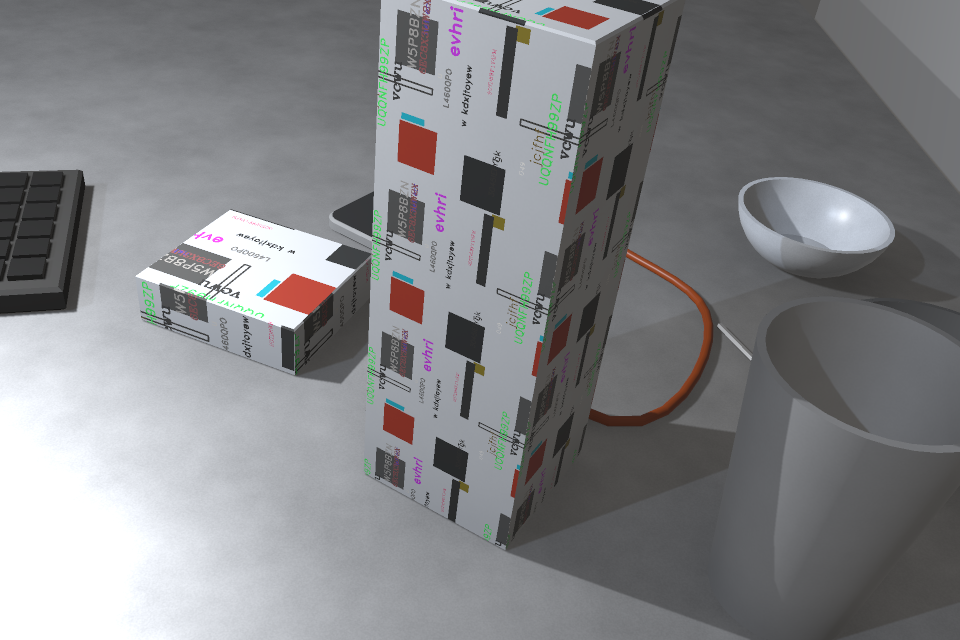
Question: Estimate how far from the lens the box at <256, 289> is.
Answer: 43.7cm.

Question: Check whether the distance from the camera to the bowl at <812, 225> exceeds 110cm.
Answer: No.

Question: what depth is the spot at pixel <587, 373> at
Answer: 36.2cm.

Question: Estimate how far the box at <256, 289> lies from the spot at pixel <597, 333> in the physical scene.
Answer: 17.8cm.

